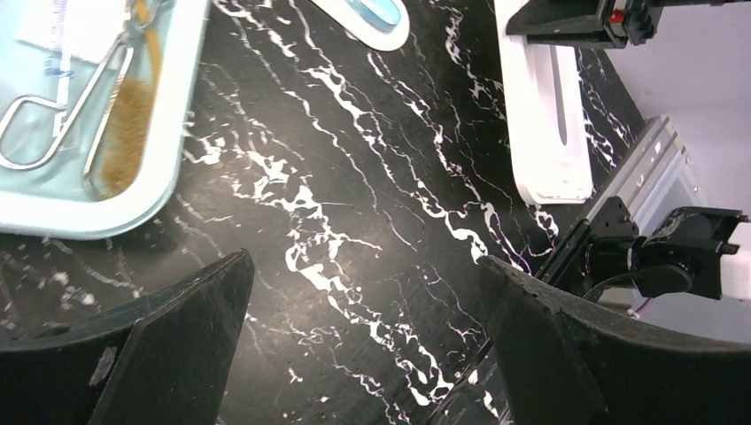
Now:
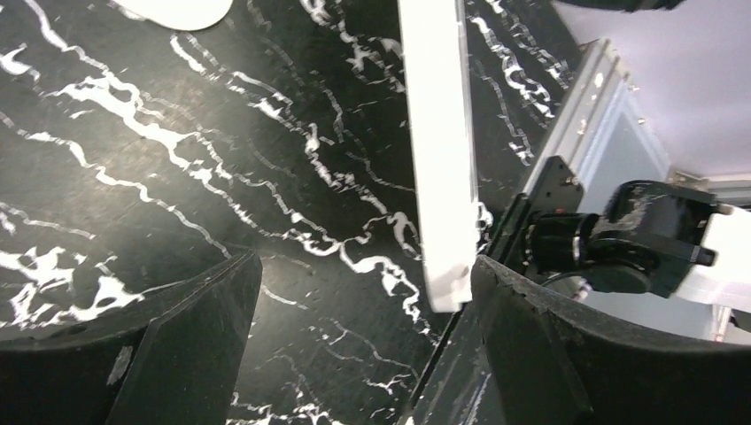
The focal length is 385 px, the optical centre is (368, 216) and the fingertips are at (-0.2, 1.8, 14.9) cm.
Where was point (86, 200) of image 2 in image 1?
[304, 136]
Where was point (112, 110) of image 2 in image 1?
[329, 87]
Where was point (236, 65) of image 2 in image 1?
[401, 77]
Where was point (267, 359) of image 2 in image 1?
[385, 279]
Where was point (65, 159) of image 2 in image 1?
[299, 109]
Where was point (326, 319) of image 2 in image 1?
[428, 264]
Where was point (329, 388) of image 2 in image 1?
[421, 318]
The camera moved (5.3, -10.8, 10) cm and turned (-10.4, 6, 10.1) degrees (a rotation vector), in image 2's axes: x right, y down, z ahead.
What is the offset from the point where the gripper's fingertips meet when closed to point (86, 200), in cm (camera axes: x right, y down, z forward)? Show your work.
Same point in image 1: (304, 136)
Lens distortion: small
Without the rotation = (304, 136) rotated by (10.4, -6, -10.1) degrees = (236, 74)
Parallax in x = 236 - 86 = 150 px
Pixels from centre = 236 - 368 = -132 px
Depth = (focal length * move right - pixels from centre * move ahead) / parallax = (385 * 5.3 - (-132) * 10) / 150 = (2040.5 - (-1320)) / 150 = 3360.5 / 150 = 22.4 cm
Right of the camera ≈ -16.7 cm
Down from the camera ≈ -0.9 cm
From the fingertips = (right, down, depth) - fingertips = (-16.7, -0.9, 22.4) - (-0.2, 1.8, 14.9) = (-16.5, -2.7, 7.5) cm
If I closed now, would that point be between the fingertips? no
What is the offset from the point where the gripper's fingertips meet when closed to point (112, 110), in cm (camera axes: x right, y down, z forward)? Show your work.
Same point in image 1: (329, 87)
Lens distortion: small
Without the rotation = (329, 87) rotated by (10.4, -6, -10.1) degrees = (252, 14)
Parallax in x = 252 - 112 = 140 px
Pixels from centre = 252 - 368 = -116 px
Depth = (focal length * move right - pixels from centre * move ahead) / parallax = (385 * 5.3 - (-116) * 10) / 140 = (2040.5 - (-1160)) / 140 = 3200.5 / 140 = 22.9 cm
Right of the camera ≈ -15.5 cm
Down from the camera ≈ -6.4 cm
From the fingertips = (right, down, depth) - fingertips = (-15.5, -6.4, 22.9) - (-0.2, 1.8, 14.9) = (-15.3, -8.2, 8.0) cm
If I closed now, would that point be between the fingertips? no
